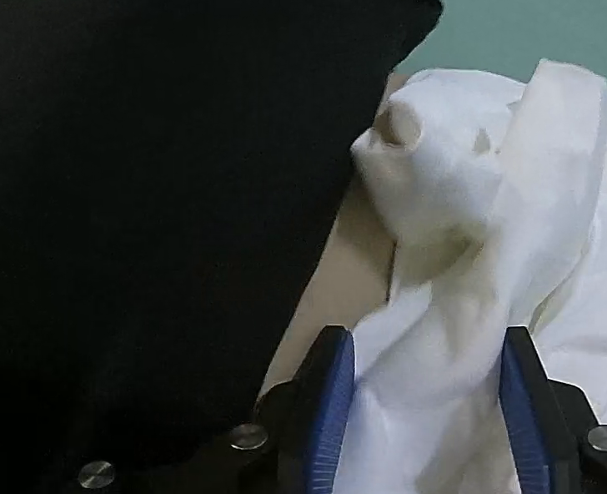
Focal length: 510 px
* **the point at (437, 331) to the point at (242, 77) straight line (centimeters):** 7.8
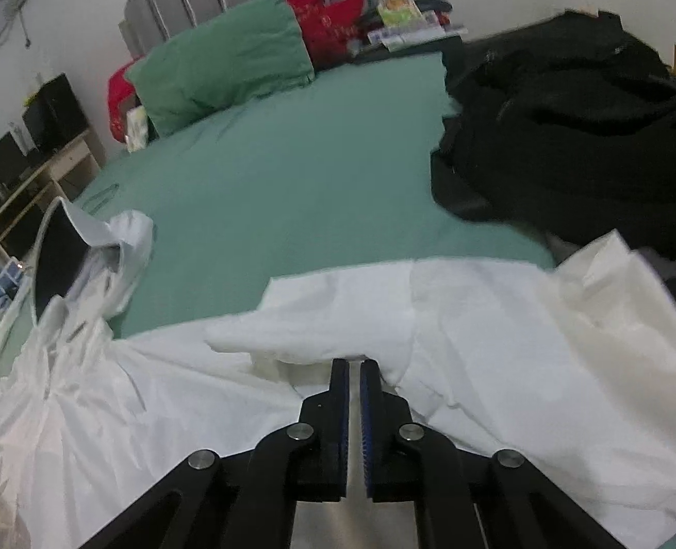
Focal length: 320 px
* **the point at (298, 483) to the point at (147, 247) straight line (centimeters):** 32.8
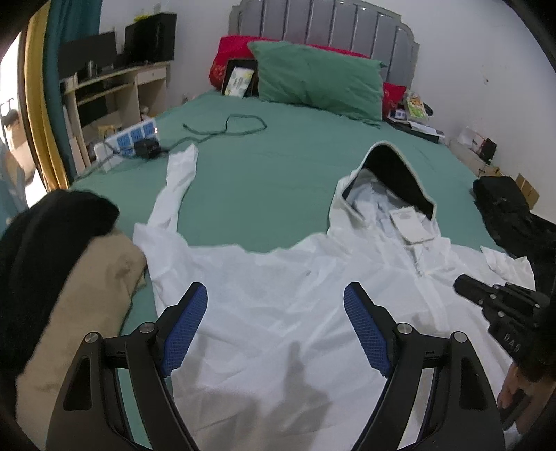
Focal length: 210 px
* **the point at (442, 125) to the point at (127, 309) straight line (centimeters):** 243.9
